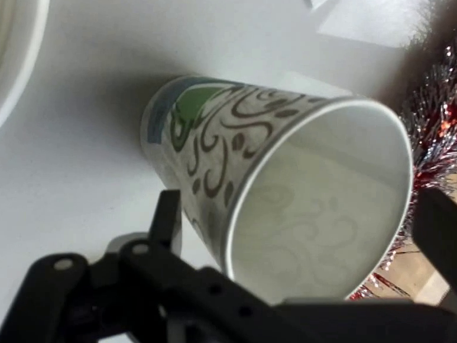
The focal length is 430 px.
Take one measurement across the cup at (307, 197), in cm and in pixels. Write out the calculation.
True span: about 10.3 cm
Edge pixels: (163, 181), (406, 209)
Span in pixels = sqrt((406 - 163)^2 + (209 - 181)^2) = 245 px
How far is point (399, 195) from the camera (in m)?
0.174
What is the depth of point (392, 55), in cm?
31.1
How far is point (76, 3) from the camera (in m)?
0.196
